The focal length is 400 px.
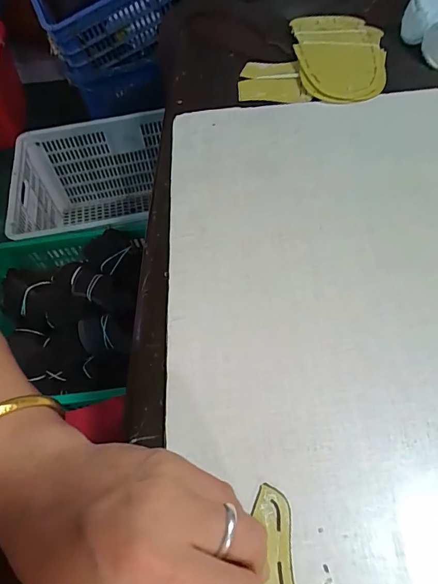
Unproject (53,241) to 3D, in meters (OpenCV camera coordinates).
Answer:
(-0.402, -0.124, 0.975)

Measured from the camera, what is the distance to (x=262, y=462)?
243mm

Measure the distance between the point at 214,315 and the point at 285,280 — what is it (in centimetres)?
6.3

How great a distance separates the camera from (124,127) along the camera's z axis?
127.7 centimetres

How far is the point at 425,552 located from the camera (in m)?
0.214

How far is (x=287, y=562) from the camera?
0.701 feet

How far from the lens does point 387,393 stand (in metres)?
0.259

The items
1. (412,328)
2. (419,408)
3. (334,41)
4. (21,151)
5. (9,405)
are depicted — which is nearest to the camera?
(9,405)

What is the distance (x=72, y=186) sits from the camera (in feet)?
4.546

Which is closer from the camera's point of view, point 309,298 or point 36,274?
point 309,298

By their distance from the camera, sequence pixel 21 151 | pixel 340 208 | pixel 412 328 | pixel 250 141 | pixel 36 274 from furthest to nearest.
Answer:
1. pixel 21 151
2. pixel 36 274
3. pixel 250 141
4. pixel 340 208
5. pixel 412 328

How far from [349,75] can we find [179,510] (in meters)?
0.467

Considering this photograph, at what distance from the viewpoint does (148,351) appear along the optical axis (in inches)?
11.53

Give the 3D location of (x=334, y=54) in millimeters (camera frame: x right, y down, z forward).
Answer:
(139, -286, 482)

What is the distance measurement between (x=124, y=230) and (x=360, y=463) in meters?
0.838

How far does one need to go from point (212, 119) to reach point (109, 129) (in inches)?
37.86

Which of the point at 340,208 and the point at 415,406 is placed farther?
the point at 340,208

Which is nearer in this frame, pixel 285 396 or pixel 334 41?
pixel 285 396

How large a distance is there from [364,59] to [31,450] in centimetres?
52.2

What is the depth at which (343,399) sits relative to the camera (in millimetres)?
259

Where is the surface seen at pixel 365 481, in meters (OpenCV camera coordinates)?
(0.086, 0.111, 0.234)

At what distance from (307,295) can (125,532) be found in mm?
200

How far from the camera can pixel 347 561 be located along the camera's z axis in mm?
213
